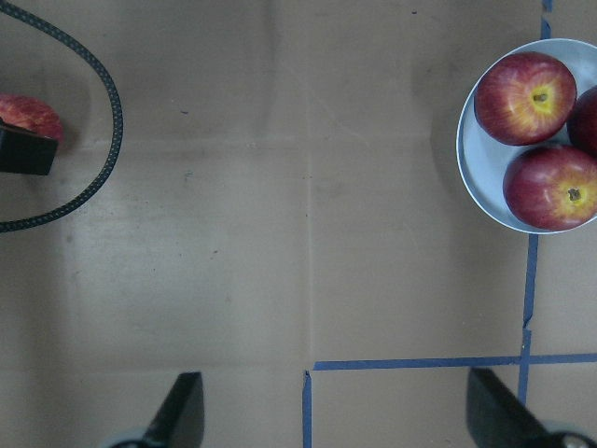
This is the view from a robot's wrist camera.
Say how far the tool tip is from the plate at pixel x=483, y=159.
335 millimeters
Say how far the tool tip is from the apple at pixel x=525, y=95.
307 millimeters
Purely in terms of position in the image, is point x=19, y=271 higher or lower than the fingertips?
higher
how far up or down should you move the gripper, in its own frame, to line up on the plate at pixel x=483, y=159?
95 millimeters up
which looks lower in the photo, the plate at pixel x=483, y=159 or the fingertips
the fingertips
